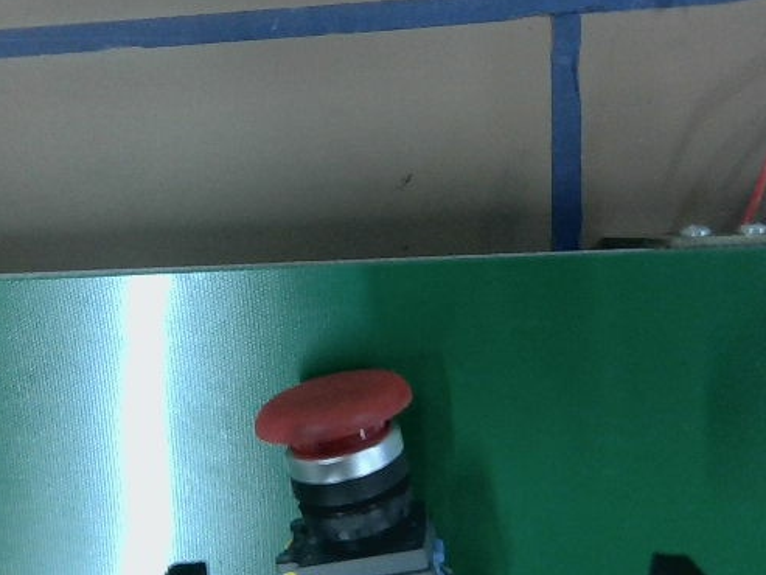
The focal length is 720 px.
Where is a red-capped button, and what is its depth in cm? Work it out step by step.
Location: (334, 415)
Endpoints: (255, 430), (411, 399)
Span in the image = sqrt((411 - 255)**2 + (430 - 399)**2) = 159 px
Real span ~ 4.0 cm
Depth = focal length * real span / span in the image = 720 * 4.0 / 159 = 18.1 cm
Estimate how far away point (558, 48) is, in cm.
24.7
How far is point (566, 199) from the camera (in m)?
0.252
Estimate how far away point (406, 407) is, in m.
0.196
